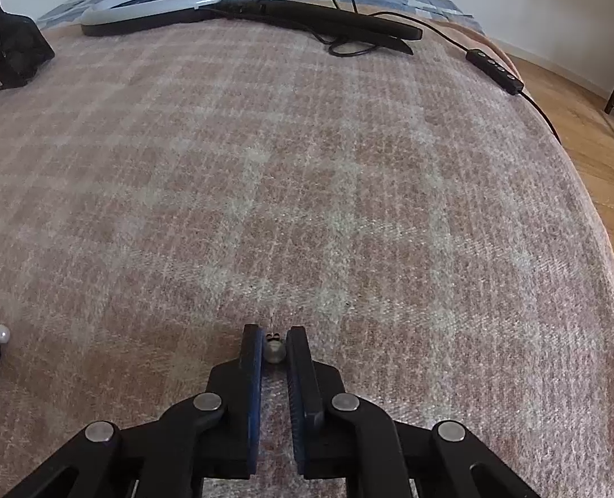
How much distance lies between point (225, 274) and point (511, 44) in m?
1.769

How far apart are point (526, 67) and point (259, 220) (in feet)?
5.508

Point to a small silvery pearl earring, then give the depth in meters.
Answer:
[275,351], 0.121 meters

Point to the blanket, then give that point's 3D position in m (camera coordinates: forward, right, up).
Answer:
[294, 190], at (0.170, -0.006, 0.029)

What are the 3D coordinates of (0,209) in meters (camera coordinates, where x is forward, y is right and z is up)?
(0.153, -0.189, 0.024)

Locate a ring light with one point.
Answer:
(166, 4)

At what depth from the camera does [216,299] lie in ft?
0.440

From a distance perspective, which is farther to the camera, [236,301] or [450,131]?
[450,131]

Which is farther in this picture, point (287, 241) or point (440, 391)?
point (287, 241)

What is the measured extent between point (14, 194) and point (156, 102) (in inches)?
4.69

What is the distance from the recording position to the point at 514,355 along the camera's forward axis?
4.98 inches

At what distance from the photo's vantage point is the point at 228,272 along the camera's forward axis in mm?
141

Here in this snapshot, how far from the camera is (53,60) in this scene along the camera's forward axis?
0.283 meters

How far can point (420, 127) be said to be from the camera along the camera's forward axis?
8.32 inches

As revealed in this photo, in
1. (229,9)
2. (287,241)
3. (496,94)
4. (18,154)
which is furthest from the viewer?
(229,9)

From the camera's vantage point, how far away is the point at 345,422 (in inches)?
2.94

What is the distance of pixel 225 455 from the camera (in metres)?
0.065

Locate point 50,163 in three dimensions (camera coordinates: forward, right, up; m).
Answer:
(0.177, -0.166, 0.056)

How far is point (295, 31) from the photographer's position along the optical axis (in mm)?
303

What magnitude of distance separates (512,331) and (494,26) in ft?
5.469
